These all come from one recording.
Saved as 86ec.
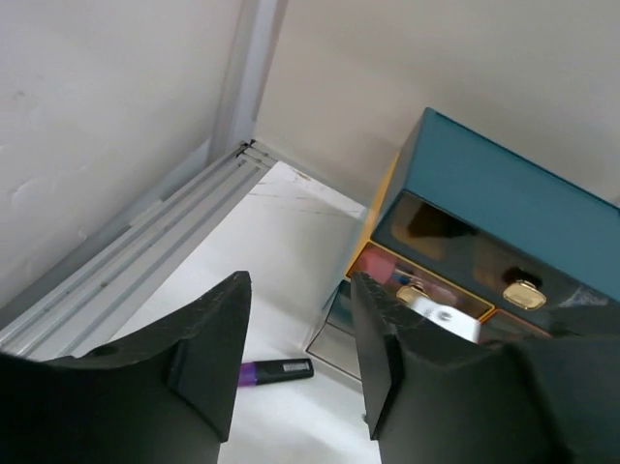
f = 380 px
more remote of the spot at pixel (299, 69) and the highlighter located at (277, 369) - the spot at pixel (299, 69)
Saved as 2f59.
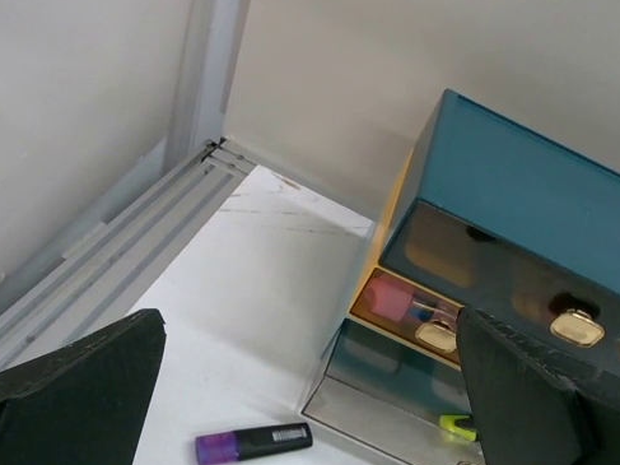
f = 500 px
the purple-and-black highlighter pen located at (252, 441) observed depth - 42.2 cm
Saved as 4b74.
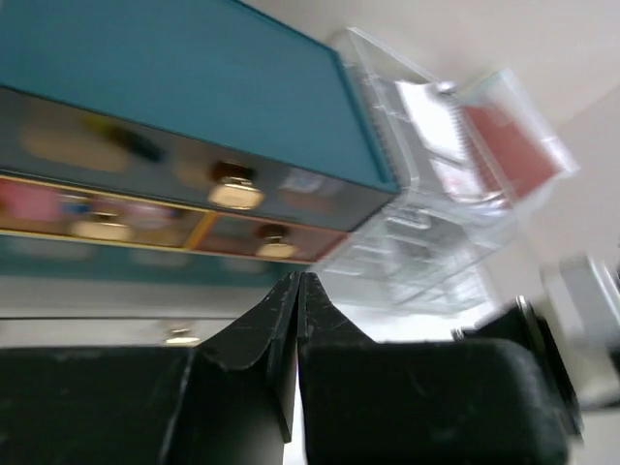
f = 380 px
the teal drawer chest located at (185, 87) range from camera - 28.6 cm
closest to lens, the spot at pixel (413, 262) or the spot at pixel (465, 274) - the spot at pixel (413, 262)
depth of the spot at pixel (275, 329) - 8.7 cm
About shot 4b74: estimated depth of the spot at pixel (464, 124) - 60.5 cm
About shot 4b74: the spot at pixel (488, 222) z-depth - 51.6 cm
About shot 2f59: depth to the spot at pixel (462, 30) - 58.7 cm
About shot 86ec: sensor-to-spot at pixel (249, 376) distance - 41.7 cm
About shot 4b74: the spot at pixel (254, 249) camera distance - 41.8 cm
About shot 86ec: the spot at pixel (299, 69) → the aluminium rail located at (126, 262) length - 42.6 cm
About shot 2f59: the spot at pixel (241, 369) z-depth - 48.7 cm
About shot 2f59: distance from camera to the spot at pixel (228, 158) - 76.6 cm
